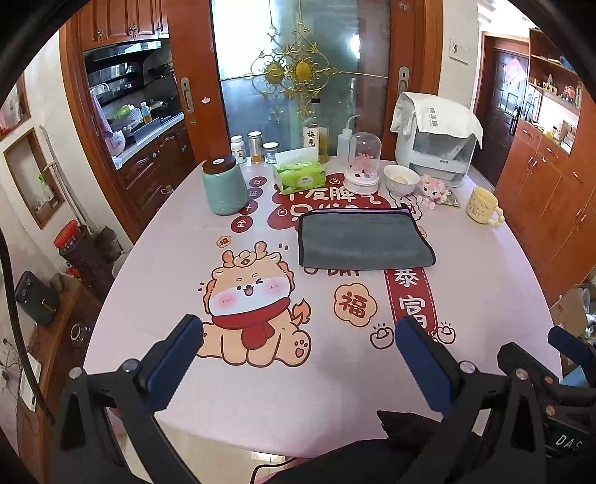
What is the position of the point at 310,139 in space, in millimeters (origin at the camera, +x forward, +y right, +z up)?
(687, 47, 368)

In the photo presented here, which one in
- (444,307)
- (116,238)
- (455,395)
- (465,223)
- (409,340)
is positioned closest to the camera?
(455,395)

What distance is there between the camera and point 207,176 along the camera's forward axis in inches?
19.65

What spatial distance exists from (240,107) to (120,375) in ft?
2.930

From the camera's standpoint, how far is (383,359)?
0.323 meters

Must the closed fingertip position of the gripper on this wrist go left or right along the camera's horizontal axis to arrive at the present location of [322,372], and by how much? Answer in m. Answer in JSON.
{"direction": "right", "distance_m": 0.040}

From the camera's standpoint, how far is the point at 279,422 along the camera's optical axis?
10.45 inches

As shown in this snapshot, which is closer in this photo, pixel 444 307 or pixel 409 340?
pixel 409 340

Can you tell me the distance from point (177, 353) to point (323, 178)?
2.021 ft

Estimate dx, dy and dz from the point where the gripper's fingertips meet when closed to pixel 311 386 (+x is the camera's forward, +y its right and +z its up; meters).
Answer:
(0.173, 0.023, -0.168)

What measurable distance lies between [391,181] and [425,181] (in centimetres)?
10.7

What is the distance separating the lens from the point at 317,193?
0.632 meters

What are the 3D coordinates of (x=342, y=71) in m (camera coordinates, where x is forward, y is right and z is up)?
(0.588, 0.156, 0.613)

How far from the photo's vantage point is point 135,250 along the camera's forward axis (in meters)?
0.514

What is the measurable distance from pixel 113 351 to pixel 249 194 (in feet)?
1.786

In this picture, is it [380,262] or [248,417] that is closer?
[248,417]

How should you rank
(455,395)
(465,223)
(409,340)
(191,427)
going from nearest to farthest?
(455,395), (409,340), (191,427), (465,223)

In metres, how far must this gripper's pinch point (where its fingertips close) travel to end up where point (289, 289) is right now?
0.295

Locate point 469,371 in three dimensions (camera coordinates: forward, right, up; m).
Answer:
(0.058, 0.064, -0.044)

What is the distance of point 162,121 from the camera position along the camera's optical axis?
4.882ft

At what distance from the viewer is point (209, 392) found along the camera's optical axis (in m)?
0.294

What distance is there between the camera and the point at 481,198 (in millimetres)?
516

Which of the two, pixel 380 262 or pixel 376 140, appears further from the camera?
pixel 376 140

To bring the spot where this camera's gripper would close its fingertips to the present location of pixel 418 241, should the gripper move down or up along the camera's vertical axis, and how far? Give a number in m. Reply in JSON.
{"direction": "up", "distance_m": 0.058}

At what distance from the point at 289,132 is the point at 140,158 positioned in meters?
1.167

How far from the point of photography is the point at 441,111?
1.573ft

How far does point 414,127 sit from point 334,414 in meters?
0.716
